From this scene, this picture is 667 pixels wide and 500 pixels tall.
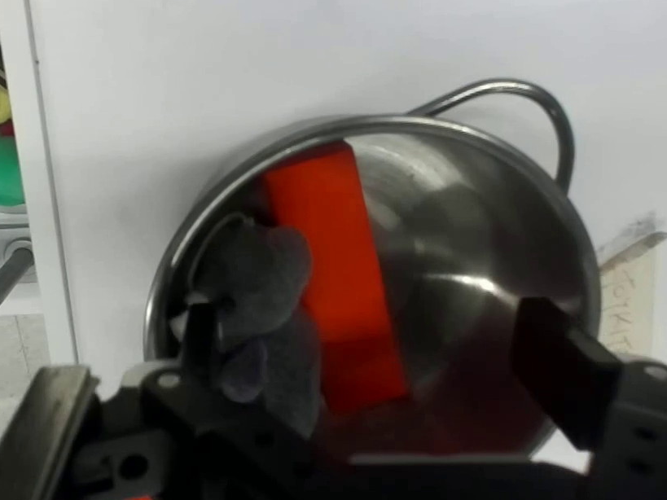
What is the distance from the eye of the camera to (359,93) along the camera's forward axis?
194mm

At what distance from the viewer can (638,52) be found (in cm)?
20.3

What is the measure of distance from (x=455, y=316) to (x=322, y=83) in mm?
86

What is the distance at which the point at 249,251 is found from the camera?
0.528 feet

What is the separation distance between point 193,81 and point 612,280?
161 millimetres

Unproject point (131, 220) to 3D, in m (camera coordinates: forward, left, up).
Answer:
(0.193, 0.067, 0.010)

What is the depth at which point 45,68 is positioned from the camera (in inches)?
6.90

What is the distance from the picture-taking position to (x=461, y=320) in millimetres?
197

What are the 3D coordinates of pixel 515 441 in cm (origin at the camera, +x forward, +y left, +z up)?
(17.6, -5.1, -5.5)

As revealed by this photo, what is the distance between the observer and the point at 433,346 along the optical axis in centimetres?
20.2

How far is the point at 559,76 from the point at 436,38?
42 mm

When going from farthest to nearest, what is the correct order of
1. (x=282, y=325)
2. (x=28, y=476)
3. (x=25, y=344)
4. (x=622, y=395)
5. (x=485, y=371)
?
(x=25, y=344) → (x=485, y=371) → (x=282, y=325) → (x=622, y=395) → (x=28, y=476)

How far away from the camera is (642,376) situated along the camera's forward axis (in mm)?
126

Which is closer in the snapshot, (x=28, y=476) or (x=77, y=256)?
(x=28, y=476)

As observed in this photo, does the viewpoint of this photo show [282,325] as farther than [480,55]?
No

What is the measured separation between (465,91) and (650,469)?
0.434 feet

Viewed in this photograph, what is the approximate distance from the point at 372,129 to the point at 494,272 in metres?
0.066

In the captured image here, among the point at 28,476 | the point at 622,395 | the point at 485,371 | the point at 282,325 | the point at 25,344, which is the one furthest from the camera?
the point at 25,344

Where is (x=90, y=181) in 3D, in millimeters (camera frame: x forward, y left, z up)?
(187, 79, 22)

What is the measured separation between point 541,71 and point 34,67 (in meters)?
0.158

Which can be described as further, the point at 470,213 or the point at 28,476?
the point at 470,213

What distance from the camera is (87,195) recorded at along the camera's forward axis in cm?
18.8

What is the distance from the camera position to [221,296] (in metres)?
0.158
